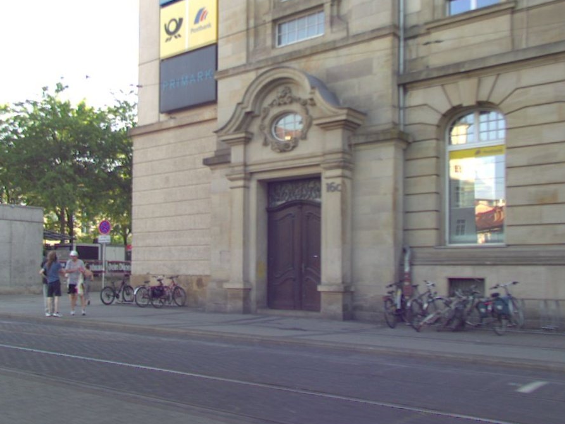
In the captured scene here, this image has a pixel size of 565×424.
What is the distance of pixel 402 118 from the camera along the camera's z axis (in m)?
17.6

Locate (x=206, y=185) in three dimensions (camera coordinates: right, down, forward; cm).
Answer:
(-279, -94, 2281)

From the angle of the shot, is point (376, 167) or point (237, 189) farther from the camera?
point (237, 189)

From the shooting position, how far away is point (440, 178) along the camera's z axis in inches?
678

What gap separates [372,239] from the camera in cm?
1729

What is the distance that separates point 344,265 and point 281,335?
4.77 meters

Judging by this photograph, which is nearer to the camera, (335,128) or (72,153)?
(335,128)

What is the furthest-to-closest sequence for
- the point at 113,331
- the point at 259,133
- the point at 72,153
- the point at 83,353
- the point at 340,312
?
1. the point at 72,153
2. the point at 259,133
3. the point at 340,312
4. the point at 113,331
5. the point at 83,353

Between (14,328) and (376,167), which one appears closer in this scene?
(14,328)

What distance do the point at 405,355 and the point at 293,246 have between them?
905 cm

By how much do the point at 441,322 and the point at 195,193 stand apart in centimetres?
1120

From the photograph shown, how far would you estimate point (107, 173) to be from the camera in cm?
4290

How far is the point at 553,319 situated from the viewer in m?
14.8

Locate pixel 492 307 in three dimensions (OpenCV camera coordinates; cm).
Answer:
(435, 196, 1378)

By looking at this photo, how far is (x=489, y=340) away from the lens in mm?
13201

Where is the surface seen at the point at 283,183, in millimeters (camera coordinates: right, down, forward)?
(-11, -848, 19521)

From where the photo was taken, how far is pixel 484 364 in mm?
9678

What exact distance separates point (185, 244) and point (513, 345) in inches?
530

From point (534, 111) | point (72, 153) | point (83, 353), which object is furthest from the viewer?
point (72, 153)

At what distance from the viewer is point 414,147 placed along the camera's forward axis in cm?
1750

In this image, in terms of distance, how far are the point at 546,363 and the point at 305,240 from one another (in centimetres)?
1024

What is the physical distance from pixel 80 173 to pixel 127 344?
33838 millimetres

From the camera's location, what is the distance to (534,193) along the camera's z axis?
1572cm
